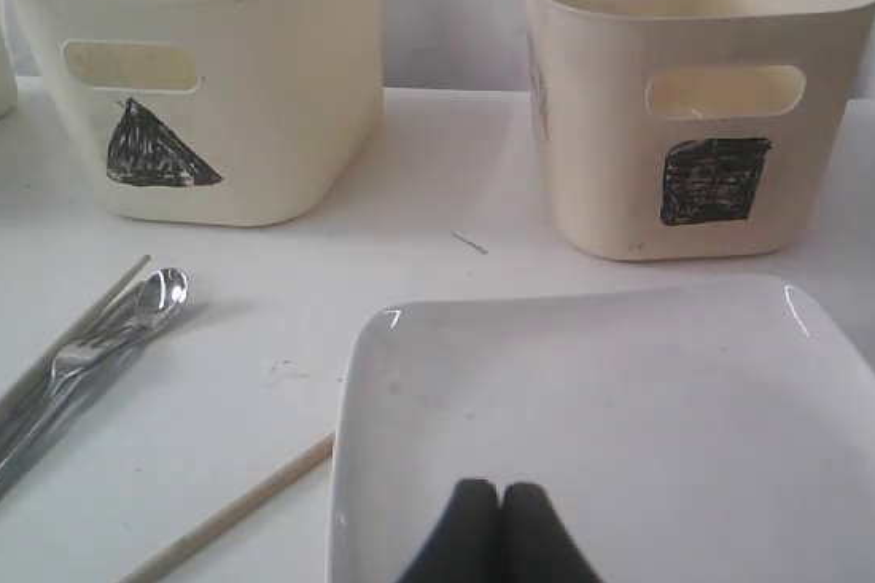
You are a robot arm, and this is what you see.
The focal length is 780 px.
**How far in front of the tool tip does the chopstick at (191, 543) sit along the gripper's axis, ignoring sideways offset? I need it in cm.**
16.3 centimetres

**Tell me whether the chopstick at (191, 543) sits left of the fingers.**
yes

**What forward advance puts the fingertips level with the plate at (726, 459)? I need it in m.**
0.194 metres

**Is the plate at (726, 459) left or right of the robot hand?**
right

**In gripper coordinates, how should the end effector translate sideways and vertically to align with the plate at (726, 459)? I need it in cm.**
right: 10.0 centimetres and down: 10.1 centimetres

